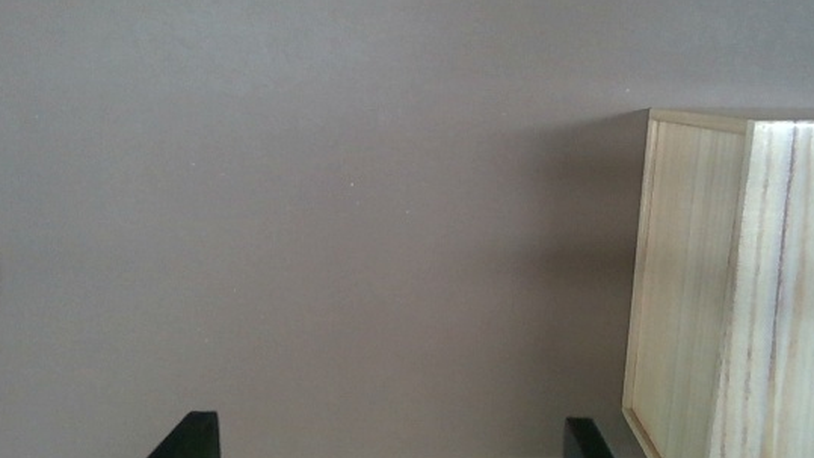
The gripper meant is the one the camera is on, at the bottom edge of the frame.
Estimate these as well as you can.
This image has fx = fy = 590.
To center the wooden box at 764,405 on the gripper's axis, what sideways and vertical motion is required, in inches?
Right 10.5 inches, then down 3.8 inches.
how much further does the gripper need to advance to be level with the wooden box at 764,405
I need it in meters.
0.271 meters.
